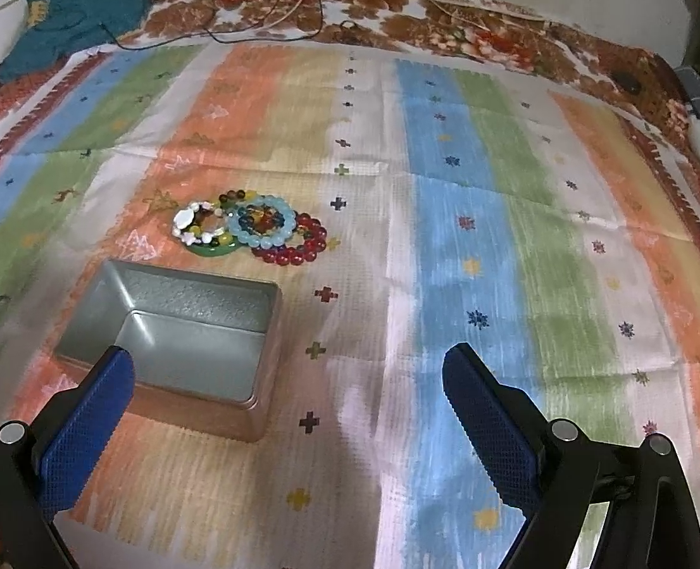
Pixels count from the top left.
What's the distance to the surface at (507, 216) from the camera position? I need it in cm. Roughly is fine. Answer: Maybe 42 centimeters.
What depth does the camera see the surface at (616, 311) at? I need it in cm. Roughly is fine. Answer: The camera is 36 centimeters from the surface at (616, 311).
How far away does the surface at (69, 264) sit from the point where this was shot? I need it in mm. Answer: The surface at (69, 264) sits about 308 millimeters away.
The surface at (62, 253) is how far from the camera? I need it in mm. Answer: The surface at (62, 253) sits about 316 millimeters away.
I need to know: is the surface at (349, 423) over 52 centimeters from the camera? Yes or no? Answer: No
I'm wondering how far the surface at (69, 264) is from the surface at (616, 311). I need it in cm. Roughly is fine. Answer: ~57 centimeters
